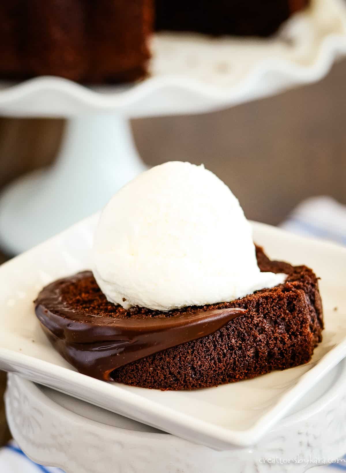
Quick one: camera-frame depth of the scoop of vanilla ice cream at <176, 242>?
Approximately 12.9 in.

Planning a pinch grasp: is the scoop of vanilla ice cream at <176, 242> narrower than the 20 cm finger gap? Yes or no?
Yes.

